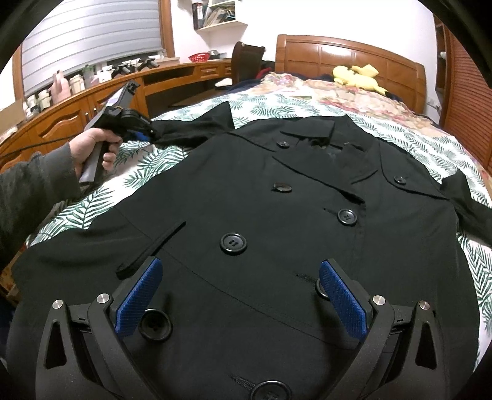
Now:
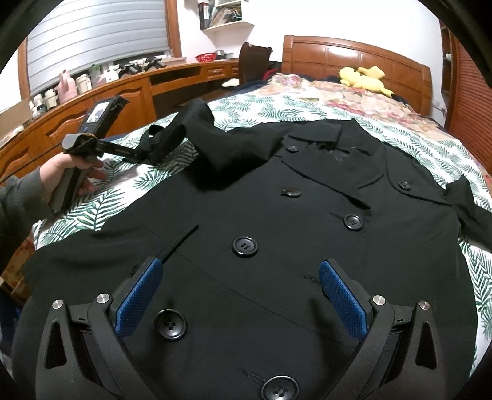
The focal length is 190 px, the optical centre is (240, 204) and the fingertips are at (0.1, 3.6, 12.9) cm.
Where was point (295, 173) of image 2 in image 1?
[286, 168]
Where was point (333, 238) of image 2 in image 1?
[327, 234]
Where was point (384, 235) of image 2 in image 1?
[380, 231]
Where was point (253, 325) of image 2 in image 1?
[242, 326]
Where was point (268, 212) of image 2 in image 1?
[258, 208]
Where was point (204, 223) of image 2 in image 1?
[192, 220]
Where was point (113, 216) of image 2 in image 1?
[101, 215]
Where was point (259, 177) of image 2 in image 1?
[250, 172]
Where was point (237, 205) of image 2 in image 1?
[226, 201]
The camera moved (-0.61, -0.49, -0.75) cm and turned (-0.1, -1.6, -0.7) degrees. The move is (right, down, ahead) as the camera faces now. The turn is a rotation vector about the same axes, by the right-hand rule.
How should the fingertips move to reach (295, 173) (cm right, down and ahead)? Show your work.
In image 1: (286, 168)
Lens distortion: small
With the camera's turn undone = (286, 168) rotated by (0.1, 1.6, 0.7) degrees = (292, 168)
Parallax in y = 168 − 173 = -5 px, too small to triangulate
Depth by eye ≈ 27.9 cm
Right of the camera ≈ 8.4 cm
Down from the camera ≈ -4.8 cm
From the fingertips = (right, down, depth) − fingertips = (8.4, -4.8, 27.9) − (0.1, 3.6, 12.9) = (8.3, -8.4, 15.0) cm
Would the fingertips close on that exact spot? no
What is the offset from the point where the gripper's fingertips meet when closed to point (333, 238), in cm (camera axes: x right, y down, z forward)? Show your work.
In image 1: (327, 234)
Lens distortion: too large to triangulate
Depth by eye ≈ 17.8 cm
Right of the camera ≈ 9.7 cm
Down from the camera ≈ 3.5 cm
From the fingertips = (right, down, depth) − fingertips = (9.7, 3.5, 17.8) − (0.1, 3.6, 12.9) = (9.6, -0.1, 4.9) cm
Would the fingertips close on that exact spot? no
